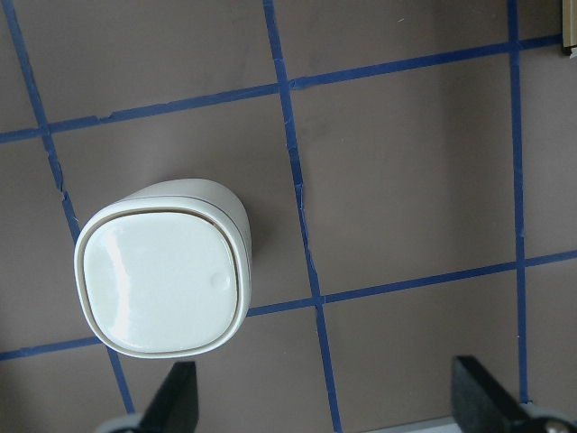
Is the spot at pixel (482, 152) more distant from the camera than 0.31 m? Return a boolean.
true
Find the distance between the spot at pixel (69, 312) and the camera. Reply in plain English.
Approximately 0.465 m.
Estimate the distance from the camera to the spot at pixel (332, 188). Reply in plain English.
The camera is 0.446 m from the spot at pixel (332, 188).
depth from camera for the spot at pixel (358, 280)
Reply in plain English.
Estimated at 0.474 m.
